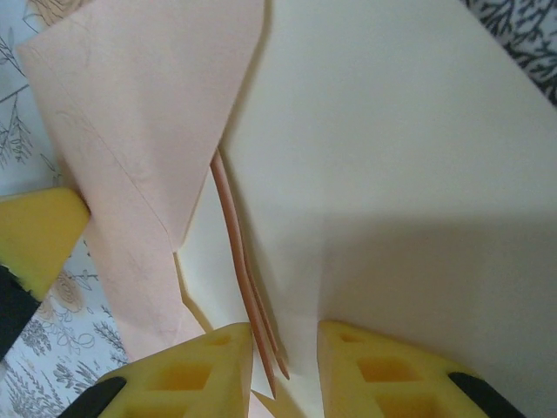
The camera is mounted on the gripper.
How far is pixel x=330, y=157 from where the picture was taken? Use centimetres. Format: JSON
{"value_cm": 7.5}

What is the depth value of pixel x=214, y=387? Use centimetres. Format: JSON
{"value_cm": 6.0}

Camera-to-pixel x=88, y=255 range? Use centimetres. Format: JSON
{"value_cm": 14.6}

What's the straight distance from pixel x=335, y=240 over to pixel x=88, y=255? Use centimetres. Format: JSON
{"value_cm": 11.7}

